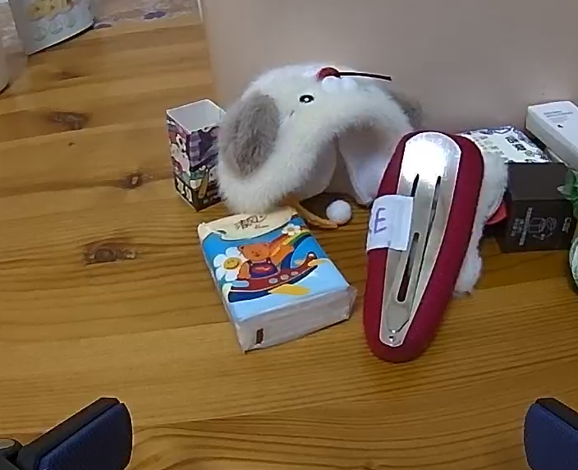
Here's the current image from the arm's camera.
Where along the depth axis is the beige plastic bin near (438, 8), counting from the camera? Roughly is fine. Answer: 287 mm
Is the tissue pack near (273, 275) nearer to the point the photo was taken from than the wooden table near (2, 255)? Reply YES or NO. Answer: YES
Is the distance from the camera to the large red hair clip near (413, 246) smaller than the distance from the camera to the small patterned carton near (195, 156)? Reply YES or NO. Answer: YES
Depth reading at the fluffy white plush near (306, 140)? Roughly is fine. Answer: 261 mm
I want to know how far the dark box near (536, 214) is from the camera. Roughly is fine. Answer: 268 mm
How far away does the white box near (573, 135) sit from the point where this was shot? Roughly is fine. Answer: 299 mm
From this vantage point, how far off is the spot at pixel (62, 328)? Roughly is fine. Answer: 256 mm
